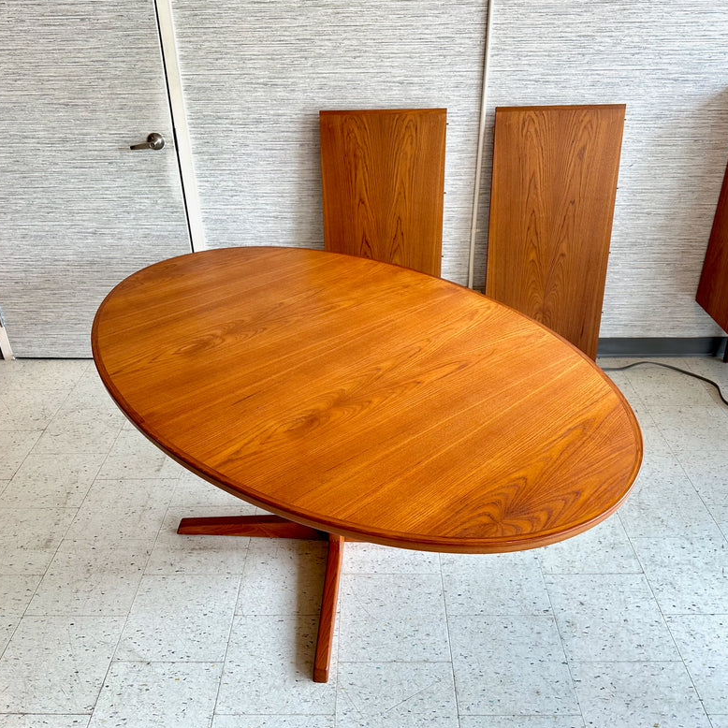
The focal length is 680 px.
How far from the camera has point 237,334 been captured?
172 centimetres

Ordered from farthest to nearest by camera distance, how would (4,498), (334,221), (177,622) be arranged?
(334,221)
(4,498)
(177,622)

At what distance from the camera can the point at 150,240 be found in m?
2.78

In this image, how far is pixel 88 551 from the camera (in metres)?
2.07

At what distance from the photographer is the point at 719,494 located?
2.26 metres

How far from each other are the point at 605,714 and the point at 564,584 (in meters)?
0.39

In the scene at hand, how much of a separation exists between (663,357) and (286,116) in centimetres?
192

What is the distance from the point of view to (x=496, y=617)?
1856mm

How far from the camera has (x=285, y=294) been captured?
1.94 metres

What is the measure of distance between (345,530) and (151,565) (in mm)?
1120

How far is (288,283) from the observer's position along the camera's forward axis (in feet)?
6.60

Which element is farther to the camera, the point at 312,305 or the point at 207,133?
the point at 207,133

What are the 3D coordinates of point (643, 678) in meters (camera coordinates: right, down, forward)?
(0.69, 0.78, 1.69)

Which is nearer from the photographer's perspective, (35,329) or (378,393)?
(378,393)

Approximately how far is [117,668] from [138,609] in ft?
0.60

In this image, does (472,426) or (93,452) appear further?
(93,452)

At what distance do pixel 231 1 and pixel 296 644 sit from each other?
210 centimetres

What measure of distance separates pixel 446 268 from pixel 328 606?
1540 millimetres

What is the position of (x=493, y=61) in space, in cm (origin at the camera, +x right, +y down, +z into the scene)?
(47, -110, 248)

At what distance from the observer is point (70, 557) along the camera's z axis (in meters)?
2.05

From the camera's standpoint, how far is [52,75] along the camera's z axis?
2.49 m

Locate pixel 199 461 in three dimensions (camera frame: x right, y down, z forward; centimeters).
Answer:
(-31, 18, 128)

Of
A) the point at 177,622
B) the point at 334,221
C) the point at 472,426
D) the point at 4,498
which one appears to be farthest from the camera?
the point at 334,221
